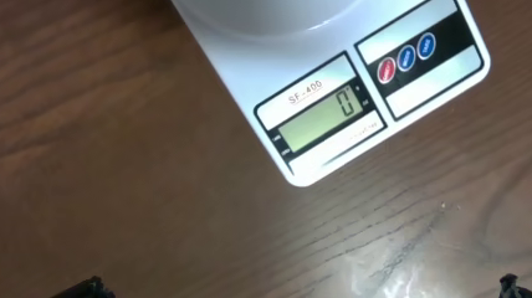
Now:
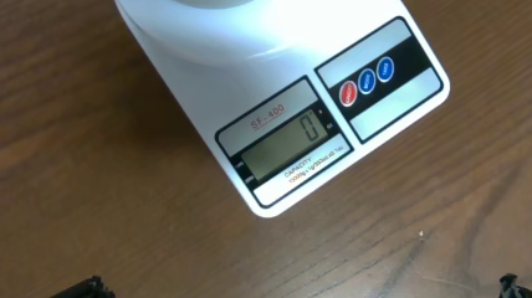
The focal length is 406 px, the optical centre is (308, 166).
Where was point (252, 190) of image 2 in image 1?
[288, 162]
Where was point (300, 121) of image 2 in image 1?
[337, 96]
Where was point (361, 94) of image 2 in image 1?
[399, 72]
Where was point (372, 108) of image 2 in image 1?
[409, 86]
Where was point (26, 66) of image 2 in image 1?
[66, 26]
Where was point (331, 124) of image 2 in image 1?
[367, 101]
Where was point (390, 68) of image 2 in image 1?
[432, 45]
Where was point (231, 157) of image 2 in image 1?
[269, 130]
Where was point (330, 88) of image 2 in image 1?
[368, 65]
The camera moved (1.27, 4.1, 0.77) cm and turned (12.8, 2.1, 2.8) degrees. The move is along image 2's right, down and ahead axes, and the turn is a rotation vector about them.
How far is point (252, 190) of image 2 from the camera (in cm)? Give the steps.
Match in image 1: (288, 162)
Lens distortion: small
With the camera's turn undone = (288, 162) rotated by (-12.8, -2.1, -2.8) degrees = (274, 256)
Shift in y = 256 - 190 = 66 px
Pixels from centre = 256 - 166 = 90 px
Depth = (focal length * move down - pixels from centre * move ahead) / shift = (406 * 4.1 - 90 * 0.77) / 66 = (1664.6 - 69.3) / 66 = 1595.3 / 66 = 24.2 cm
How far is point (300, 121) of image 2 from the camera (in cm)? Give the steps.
Match in image 1: (337, 96)
Lens distortion: small
With the camera's turn undone = (337, 96) rotated by (-12.8, -2.1, -2.8) degrees = (321, 186)
Shift in y = 186 - 121 = 65 px
Pixels from centre = 186 - 166 = 20 px
Depth = (focal length * move down - pixels from centre * move ahead) / shift = (406 * 4.1 - 20 * 0.77) / 65 = (1664.6 - 15.4) / 65 = 1649.2 / 65 = 25.4 cm
